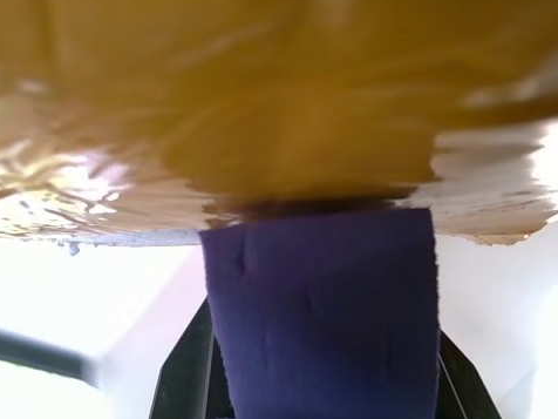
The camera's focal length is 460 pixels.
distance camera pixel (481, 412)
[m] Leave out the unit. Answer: 0.063
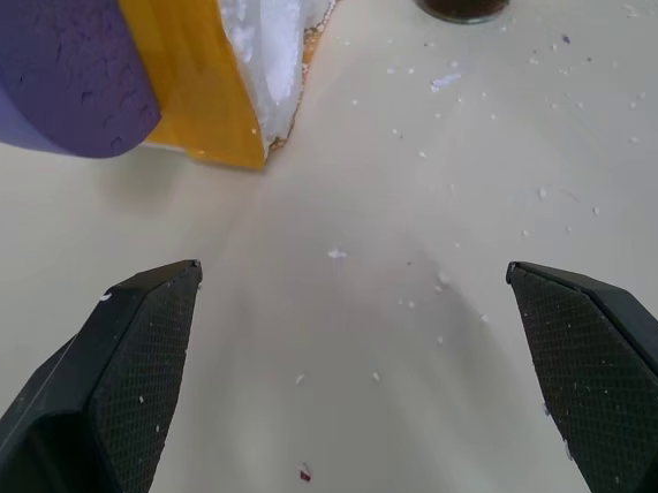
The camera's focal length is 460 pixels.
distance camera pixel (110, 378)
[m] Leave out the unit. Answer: 0.060
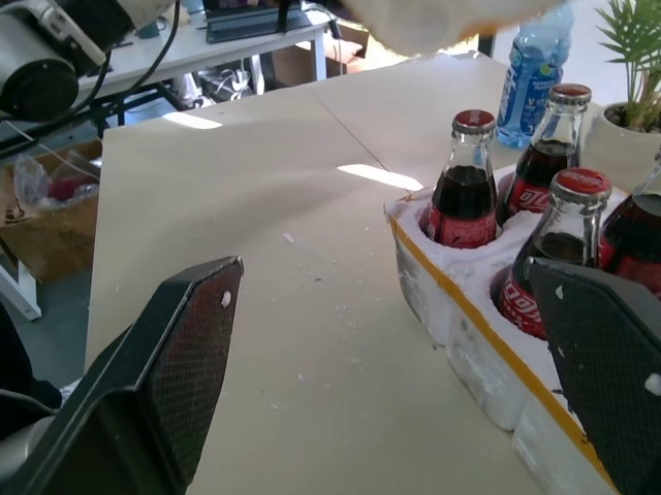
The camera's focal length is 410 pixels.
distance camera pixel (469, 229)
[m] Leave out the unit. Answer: 0.296
